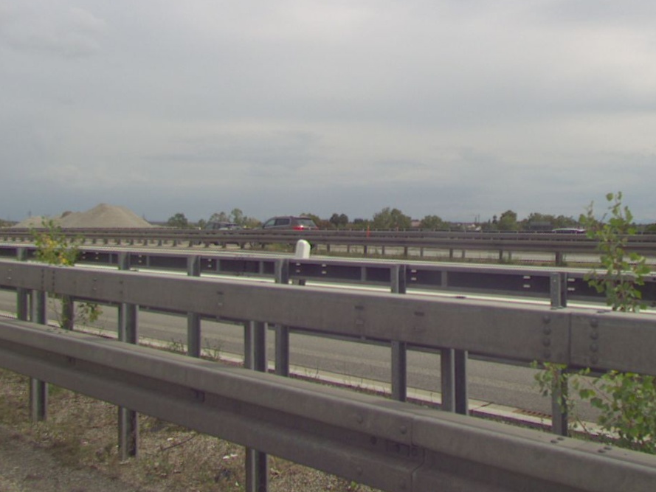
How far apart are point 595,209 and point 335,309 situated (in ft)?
25.6

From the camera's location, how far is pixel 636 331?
30.0 ft

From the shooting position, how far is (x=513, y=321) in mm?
10085

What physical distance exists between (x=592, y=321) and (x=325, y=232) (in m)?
19.4

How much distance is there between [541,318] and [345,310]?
10.2 feet

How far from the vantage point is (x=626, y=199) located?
3851mm

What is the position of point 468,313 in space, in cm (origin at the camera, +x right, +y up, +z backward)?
(210, -98, -1084)

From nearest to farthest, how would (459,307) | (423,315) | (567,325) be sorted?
(567,325) < (423,315) < (459,307)

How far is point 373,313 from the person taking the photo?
11215mm

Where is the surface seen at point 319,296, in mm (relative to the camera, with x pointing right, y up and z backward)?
(-117, -905, -13832)

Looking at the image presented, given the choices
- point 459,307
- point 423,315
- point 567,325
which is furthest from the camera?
point 459,307

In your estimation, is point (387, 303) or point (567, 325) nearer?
point (567, 325)

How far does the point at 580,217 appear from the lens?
3.82 m

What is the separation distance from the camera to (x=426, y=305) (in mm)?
12042

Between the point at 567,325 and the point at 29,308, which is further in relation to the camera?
the point at 29,308

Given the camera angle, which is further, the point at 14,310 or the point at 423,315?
the point at 14,310

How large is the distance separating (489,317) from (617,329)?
194 centimetres

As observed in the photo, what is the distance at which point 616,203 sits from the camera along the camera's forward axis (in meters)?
3.84

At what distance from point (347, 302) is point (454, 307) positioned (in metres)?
1.92

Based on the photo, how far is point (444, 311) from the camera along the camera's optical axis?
37.2 feet

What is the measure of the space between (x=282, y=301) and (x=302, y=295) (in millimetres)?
1015

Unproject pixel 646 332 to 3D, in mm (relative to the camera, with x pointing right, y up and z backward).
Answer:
(4015, -1059, -9075)

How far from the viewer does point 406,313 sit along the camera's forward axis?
1113cm
